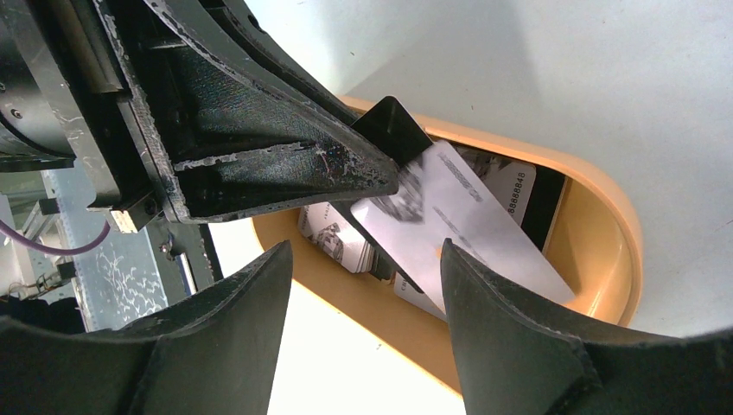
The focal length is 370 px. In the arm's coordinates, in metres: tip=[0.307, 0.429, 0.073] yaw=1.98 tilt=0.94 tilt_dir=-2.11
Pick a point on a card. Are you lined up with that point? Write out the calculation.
Card: at (443, 207)
Where the gripper would land if lowered straight down: (391, 240)
Error right in the image ≈ 0.021 m
Error up in the image ≈ 0.017 m
Image right, in the arm's axes = (cos(yaw), sin(yaw)) = (cos(1.98), sin(1.98)) = (-0.398, 0.917)
Image up, in the arm's axes = (-sin(yaw), cos(yaw)) = (-0.917, -0.398)
Move = error right × image right + error up × image up = 0.021 × (-0.398, 0.917) + 0.017 × (-0.917, -0.398) = (-0.024, 0.012) m
New position = tip + move = (0.307, 0.429) + (-0.024, 0.012) = (0.283, 0.441) m
Distance to move = √((-0.024)² + 0.012²) = 0.027 m
Lined up (within 0.02 m)? 0.027 ≥ 0.02, so no
